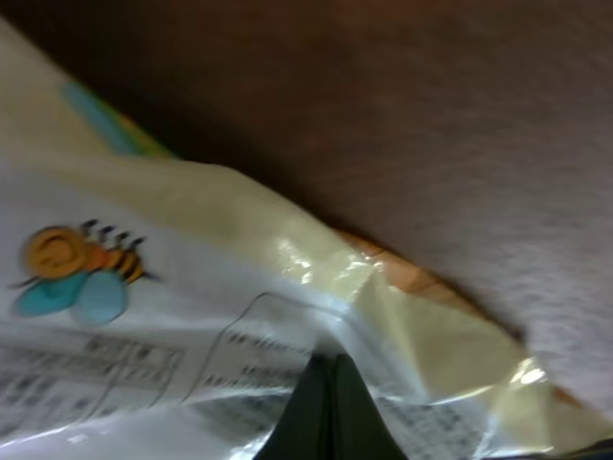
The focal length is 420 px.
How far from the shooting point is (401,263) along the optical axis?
10.1 centimetres

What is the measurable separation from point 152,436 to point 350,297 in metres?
0.06

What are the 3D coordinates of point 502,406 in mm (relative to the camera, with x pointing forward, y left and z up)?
(109, -53, -48)

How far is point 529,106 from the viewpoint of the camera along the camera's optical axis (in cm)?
8.8

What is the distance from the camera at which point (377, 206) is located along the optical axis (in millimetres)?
96

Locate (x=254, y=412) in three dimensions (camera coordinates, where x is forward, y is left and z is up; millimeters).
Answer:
(103, 13, -45)

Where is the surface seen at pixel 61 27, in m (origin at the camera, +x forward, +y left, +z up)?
(0.082, 0.047, 0.039)

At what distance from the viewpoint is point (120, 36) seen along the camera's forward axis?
0.272ft

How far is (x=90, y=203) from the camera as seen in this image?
3.07 inches

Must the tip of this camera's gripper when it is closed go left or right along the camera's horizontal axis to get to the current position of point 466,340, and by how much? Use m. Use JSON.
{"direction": "right", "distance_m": 0.036}

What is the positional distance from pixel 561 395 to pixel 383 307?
0.217 feet

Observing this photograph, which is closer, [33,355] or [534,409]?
[33,355]

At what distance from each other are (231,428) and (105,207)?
0.06m

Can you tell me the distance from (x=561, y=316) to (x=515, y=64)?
0.225ft

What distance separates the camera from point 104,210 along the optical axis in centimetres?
7.9

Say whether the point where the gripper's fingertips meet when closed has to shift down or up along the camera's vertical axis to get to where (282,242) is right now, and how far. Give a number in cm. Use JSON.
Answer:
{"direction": "up", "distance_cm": 3.1}

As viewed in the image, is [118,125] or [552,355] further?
[552,355]

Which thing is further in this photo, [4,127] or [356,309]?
[356,309]

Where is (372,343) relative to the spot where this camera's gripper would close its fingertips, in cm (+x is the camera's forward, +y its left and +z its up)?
(0.5, -1.1, 0.6)

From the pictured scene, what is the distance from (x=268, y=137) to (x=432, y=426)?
86 millimetres

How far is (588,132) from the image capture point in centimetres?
9.0

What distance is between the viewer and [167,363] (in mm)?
91

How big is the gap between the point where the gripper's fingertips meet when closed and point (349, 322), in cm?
1.3

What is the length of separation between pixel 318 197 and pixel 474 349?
57mm

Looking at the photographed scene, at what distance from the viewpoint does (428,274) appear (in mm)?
103
